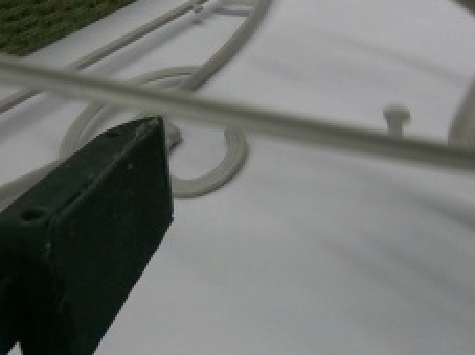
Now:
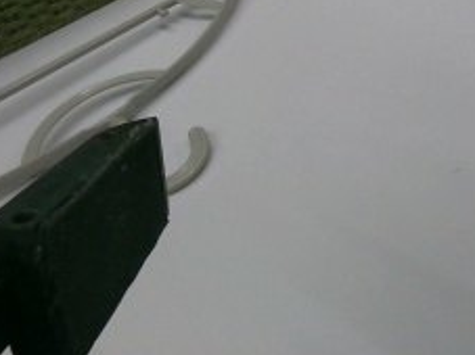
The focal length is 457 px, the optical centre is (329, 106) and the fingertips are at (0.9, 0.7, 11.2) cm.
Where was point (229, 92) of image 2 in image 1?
[264, 91]
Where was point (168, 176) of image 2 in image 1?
[202, 175]
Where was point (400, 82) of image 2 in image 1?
[439, 84]
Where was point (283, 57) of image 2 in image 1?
[319, 55]
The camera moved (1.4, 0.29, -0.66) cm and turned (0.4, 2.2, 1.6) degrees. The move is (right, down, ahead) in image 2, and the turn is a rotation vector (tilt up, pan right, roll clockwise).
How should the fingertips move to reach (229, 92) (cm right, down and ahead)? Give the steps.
Same point in image 1: (264, 91)
Lens distortion: small
Corrected for the turn = (264, 91) rotated by (-0.4, -2.2, -1.6) degrees = (246, 96)
Shift in x = 246 - 229 = 17 px
Pixels from centre = 246 - 329 = -83 px
Depth = (focal length · move right - pixels from centre · move ahead) / shift = (457 · 1.4 - (-83) · (-0.66)) / 17 = (639.8 - 54.78) / 17 = 585.02 / 17 = 34.4 cm
Right of the camera = (x - centre x) · depth / focal length = (229 - 329) · 34.4 / 457 = -7.5 cm
Down from the camera = (y - centre y) · depth / focal length = (92 - 106) · 34.4 / 457 = -1.1 cm
From the fingertips = (right, down, depth) - fingertips = (-7.5, -1.1, 34.4) - (0.9, 0.7, 11.2) = (-8.4, -1.8, 23.2) cm
Between the fingers? no
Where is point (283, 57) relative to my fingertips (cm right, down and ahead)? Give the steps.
Same point in image 1: (319, 55)
Lens distortion: small
Corrected for the turn = (319, 55) rotated by (-0.4, -2.2, -1.6) degrees = (300, 59)
Shift in x = 300 - 283 = 17 px
Pixels from centre = 300 - 329 = -29 px
Depth = (focal length · move right - pixels from centre · move ahead) / shift = (457 · 1.4 - (-29) · (-0.66)) / 17 = (639.8 - 19.14) / 17 = 620.66 / 17 = 36.5 cm
Right of the camera = (x - centre x) · depth / focal length = (283 - 329) · 36.5 / 457 = -3.7 cm
Down from the camera = (y - centre y) · depth / focal length = (57 - 106) · 36.5 / 457 = -3.9 cm
From the fingertips = (right, down, depth) - fingertips = (-3.7, -3.9, 36.5) - (0.9, 0.7, 11.2) = (-4.6, -4.6, 25.3) cm
Between the fingers? no
